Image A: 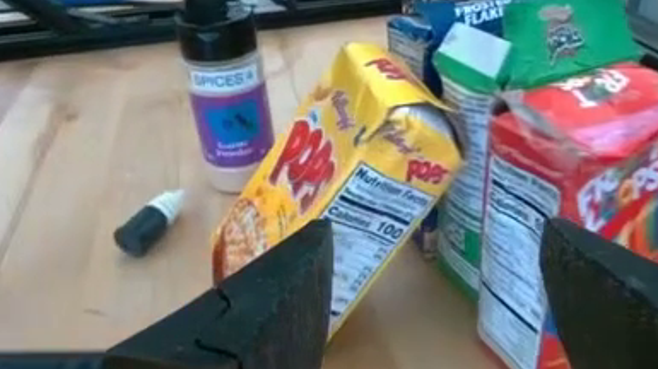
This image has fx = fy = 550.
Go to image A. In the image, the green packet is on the right.
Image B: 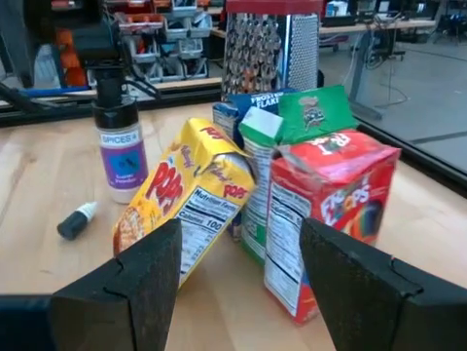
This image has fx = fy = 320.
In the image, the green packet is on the right.
